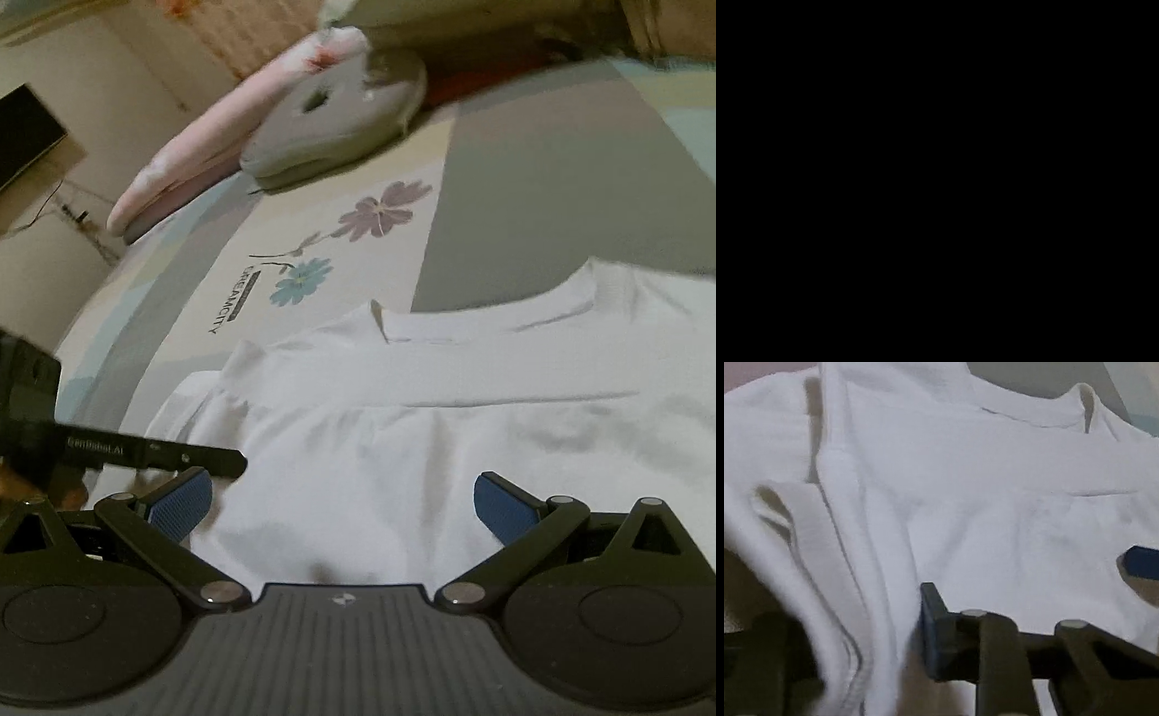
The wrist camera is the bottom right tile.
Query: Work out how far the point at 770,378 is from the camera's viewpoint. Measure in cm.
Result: approximately 14.6 cm
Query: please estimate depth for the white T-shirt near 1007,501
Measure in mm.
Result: approximately 205 mm
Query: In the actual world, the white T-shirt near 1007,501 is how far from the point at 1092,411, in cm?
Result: approximately 16.6 cm
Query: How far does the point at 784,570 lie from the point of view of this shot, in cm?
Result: approximately 10.9 cm
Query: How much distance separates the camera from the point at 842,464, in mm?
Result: approximately 136 mm
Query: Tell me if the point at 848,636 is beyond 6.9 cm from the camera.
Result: yes
